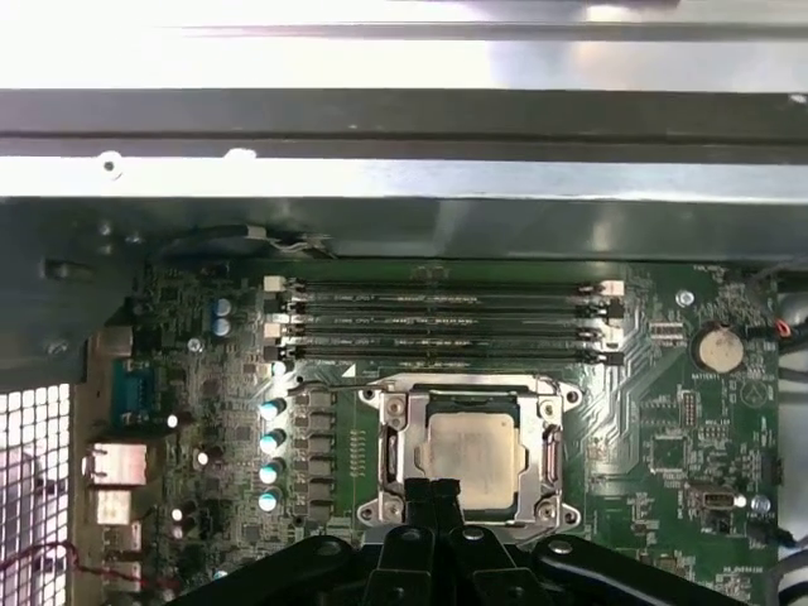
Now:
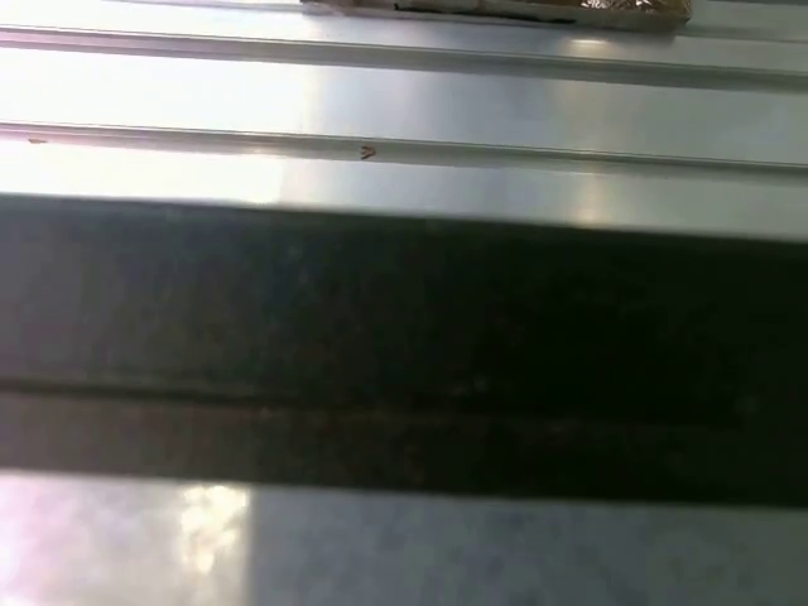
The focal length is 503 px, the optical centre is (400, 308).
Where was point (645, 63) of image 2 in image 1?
[655, 23]
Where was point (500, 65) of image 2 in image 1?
[539, 32]
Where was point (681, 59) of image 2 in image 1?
[684, 18]
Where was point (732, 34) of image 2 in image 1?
out of view
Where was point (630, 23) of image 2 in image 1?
out of view
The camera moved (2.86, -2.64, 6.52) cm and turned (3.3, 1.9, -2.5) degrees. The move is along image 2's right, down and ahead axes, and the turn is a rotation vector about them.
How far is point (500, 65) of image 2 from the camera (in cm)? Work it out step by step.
Match in image 1: (539, 32)
Lens distortion: small
Corrected for the turn = (539, 32) rotated by (-3.3, -1.9, 2.5) degrees = (528, 76)
Disparity in x = 528 - 500 = 28 px
Pixels from centre = 528 - 400 = 128 px
Depth = (focal length * move right - pixels from centre * move ahead) / disparity = (503 * 2.86 - 128 * 6.52) / 28 = (1438.58 - 834.56) / 28 = 604.02 / 28 = 21.6 cm
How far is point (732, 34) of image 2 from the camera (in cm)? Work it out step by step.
Match in image 1: out of view, so can't triangulate
Depth ≈ 20.7 cm
